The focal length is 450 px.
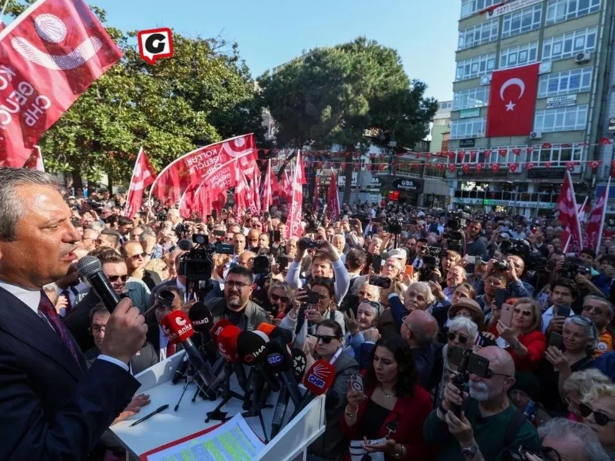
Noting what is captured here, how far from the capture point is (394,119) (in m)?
31.4

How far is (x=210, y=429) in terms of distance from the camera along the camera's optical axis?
216 cm

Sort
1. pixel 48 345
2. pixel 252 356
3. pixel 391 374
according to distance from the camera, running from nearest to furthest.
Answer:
pixel 48 345, pixel 252 356, pixel 391 374

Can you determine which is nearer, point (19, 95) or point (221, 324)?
point (221, 324)

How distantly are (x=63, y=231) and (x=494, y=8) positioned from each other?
42373mm

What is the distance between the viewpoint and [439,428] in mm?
2600

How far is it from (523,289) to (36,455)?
5.32 m

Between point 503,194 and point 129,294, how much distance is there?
120 ft

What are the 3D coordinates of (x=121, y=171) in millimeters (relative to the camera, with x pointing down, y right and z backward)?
(-2056, -6516, -15817)

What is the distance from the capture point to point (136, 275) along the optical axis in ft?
17.8

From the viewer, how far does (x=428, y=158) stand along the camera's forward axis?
4086 centimetres

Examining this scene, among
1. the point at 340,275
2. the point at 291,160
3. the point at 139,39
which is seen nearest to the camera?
the point at 340,275

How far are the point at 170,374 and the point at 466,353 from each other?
171cm

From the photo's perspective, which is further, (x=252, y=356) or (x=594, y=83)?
(x=594, y=83)

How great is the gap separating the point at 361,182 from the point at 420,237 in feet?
94.8

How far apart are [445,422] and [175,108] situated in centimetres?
1717

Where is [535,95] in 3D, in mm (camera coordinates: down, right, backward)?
(-10400, 17631, -33976)

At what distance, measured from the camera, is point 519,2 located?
34.6 meters

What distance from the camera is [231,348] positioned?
7.68 feet

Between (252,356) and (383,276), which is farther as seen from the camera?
(383,276)

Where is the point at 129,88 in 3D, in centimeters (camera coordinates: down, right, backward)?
(-481, -601, -1527)

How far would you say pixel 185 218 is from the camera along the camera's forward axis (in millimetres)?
13109

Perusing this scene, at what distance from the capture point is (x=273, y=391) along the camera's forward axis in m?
2.46
